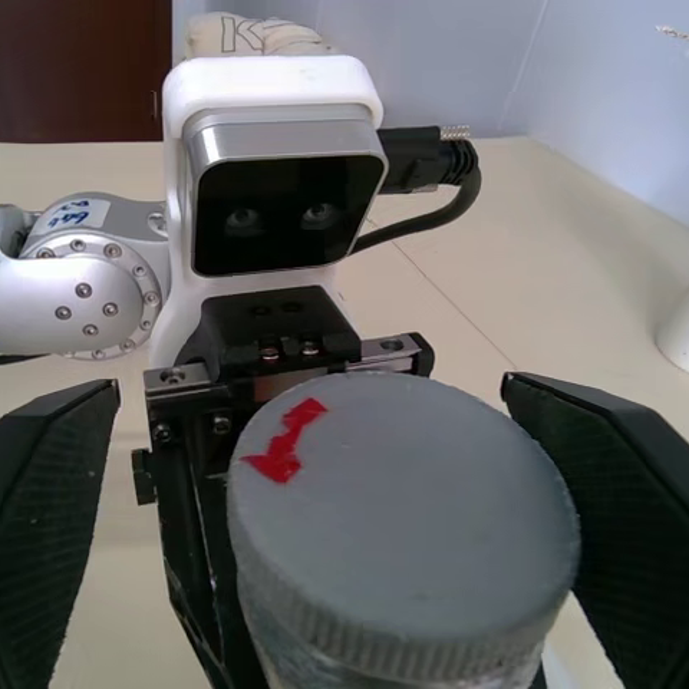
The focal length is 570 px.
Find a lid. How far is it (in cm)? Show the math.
Pixel: (401, 546)
Edges: (228, 529), (579, 529)
Apparent size = 579 − 228 = 351 px
Actual size ≈ 4.4 cm
Distance = focal length × actual size / apparent size = 570 × 4.4 / 351 = 7.1 cm
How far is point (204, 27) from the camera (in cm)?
125.7
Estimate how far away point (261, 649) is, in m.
0.078
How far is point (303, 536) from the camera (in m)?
0.068
